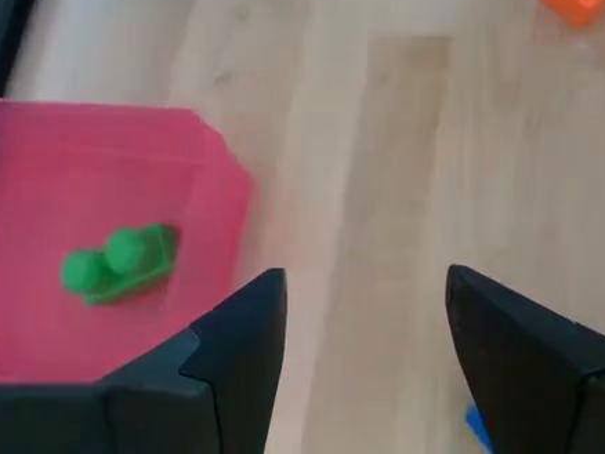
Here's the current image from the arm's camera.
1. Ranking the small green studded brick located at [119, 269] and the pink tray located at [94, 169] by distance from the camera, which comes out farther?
the pink tray
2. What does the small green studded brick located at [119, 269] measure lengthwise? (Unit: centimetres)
6.8 cm
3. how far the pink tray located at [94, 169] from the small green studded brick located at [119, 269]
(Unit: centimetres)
10.2 cm
